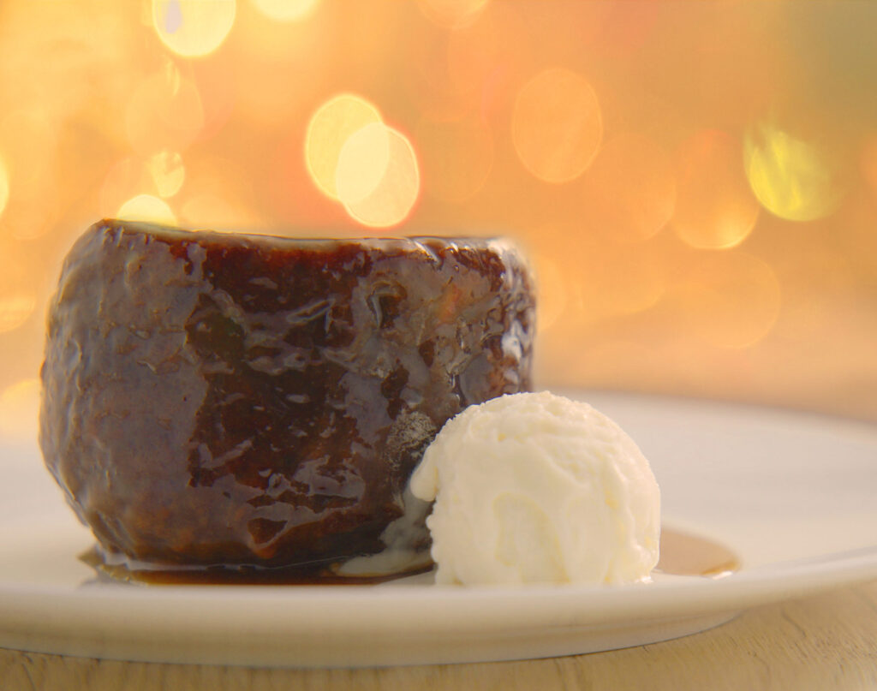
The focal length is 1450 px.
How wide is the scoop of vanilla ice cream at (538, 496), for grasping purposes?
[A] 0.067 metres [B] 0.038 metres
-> B
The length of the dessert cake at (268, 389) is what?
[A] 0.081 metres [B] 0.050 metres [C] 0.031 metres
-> A
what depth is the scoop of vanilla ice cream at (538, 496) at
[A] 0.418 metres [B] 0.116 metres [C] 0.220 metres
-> C
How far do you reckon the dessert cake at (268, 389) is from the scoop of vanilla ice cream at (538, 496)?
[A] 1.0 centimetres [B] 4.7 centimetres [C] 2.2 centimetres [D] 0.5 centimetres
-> B
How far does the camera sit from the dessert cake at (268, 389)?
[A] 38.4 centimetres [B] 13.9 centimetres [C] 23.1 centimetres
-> C
